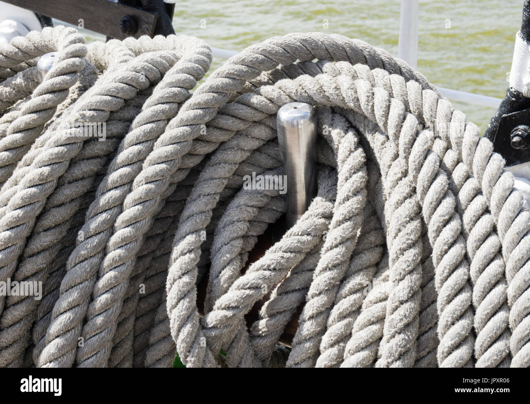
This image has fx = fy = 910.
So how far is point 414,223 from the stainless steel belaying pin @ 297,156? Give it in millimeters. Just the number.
143
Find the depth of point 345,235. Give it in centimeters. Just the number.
91.6
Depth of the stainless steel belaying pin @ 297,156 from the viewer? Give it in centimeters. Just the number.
95.3
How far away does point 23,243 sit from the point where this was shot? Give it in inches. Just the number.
37.3
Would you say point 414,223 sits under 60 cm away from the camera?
Nope.
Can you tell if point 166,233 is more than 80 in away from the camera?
Nope.
